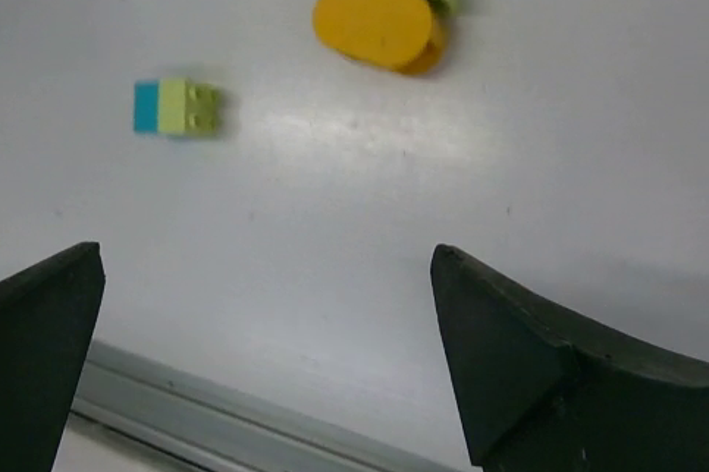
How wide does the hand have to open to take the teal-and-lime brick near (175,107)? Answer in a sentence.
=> Measured across, the teal-and-lime brick near (175,107) comes to 3.4 centimeters.
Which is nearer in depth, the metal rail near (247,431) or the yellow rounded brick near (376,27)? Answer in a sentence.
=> Of the metal rail near (247,431) and the yellow rounded brick near (376,27), the shallower in depth is the yellow rounded brick.
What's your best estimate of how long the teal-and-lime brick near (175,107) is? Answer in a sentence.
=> The longest measurement of the teal-and-lime brick near (175,107) is around 5.4 centimeters.
